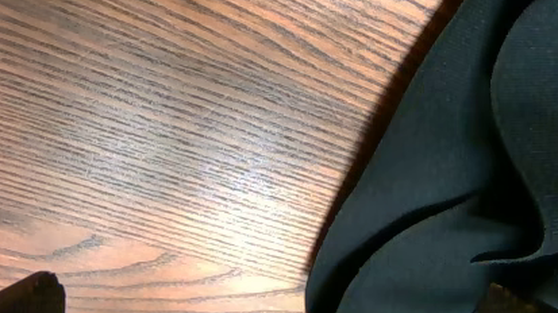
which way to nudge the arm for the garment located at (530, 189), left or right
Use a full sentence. Relative to the end effector, the garment located at (530, 189) falls on the right.
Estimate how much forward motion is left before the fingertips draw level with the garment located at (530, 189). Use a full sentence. Counting only the direction the gripper points, the garment located at (530, 189) is ahead of the jaw tips by 7.1 cm.
